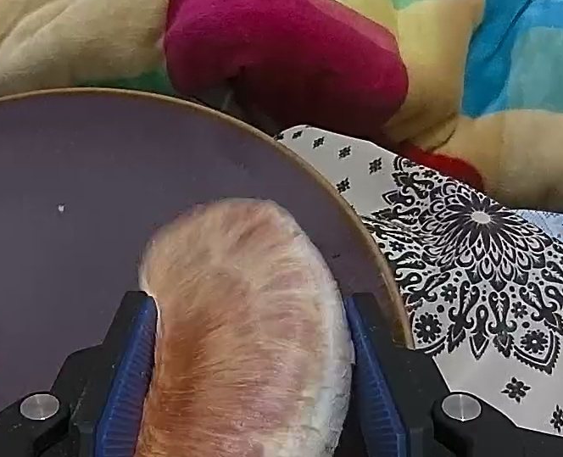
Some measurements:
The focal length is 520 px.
Query: What distance separates pixel (239, 234) from the camera? I need it in cm. No need to be exact. Tell me briefly.
Result: The camera is 13 cm from pixel (239, 234).
Query: Which has the larger distance to the camera, pixel (475, 89) or pixel (309, 8)? Tell me briefly.
Result: It would be pixel (475, 89).
Query: Estimate the camera's range to pixel (193, 97). I need it in cm. No need to be exact. Tell me briefly.
Result: About 32 cm.
Query: Need the closer of pixel (398, 273) and pixel (453, 158) to the camera. Tell me briefly.
Result: Pretty sure it's pixel (398, 273).
Query: please estimate depth for pixel (359, 128)
I need it in cm. No need to be exact. Tell me briefly.
Result: It's about 31 cm away.
Query: distance pixel (239, 234) and pixel (309, 8)
I need it in cm. No need to be exact. Tell me briefly.
Result: Somewhere around 19 cm.
